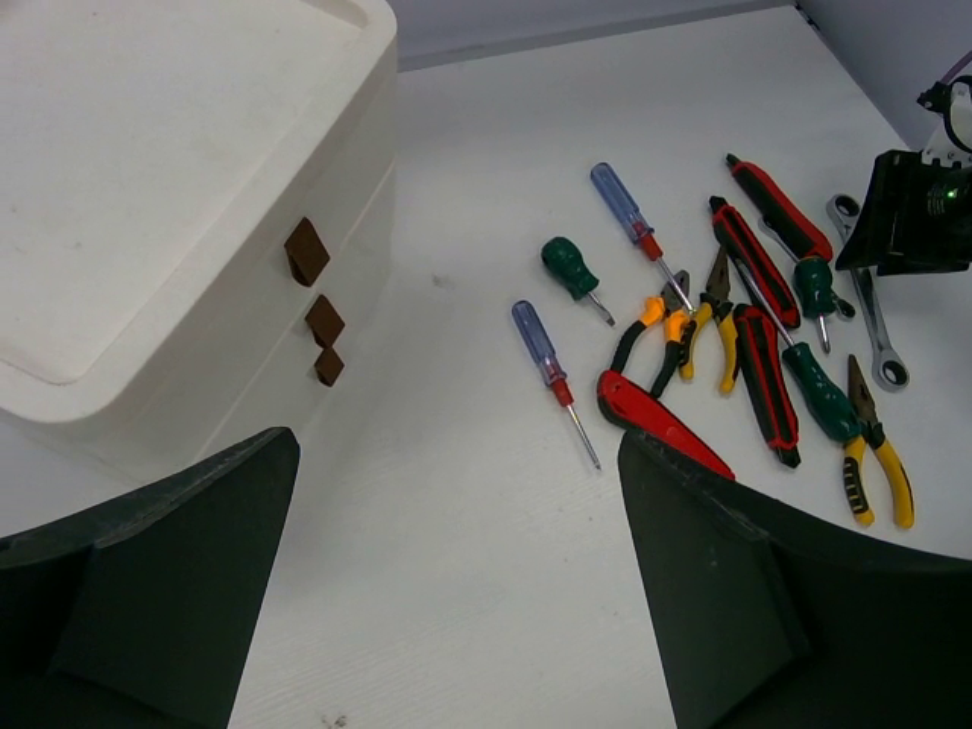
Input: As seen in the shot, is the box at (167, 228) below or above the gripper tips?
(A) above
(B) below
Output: A
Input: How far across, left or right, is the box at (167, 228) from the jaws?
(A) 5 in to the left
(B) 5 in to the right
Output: A
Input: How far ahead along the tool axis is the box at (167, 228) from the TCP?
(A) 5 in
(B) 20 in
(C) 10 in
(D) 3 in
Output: A
